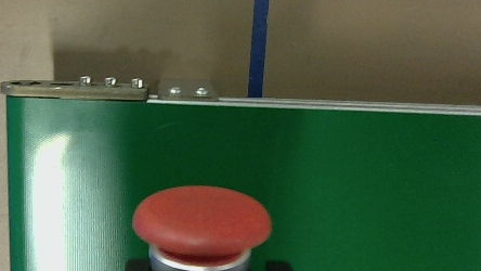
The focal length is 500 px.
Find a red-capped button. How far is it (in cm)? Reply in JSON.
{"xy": [206, 223], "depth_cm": 13.7}
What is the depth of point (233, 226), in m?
0.136
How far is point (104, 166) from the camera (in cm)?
28.3
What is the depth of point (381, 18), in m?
0.334
